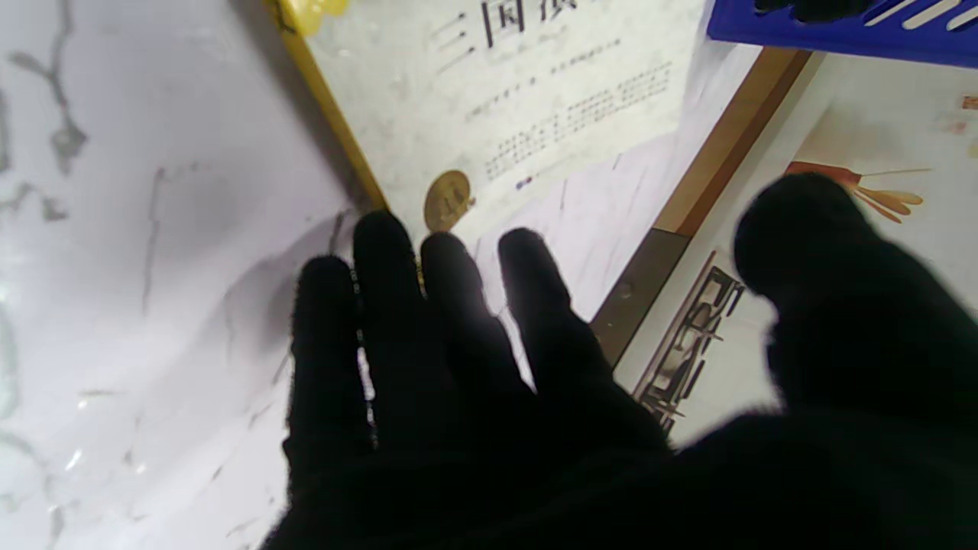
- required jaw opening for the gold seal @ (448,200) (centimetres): 2.7
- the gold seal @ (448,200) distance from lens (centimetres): 16.8
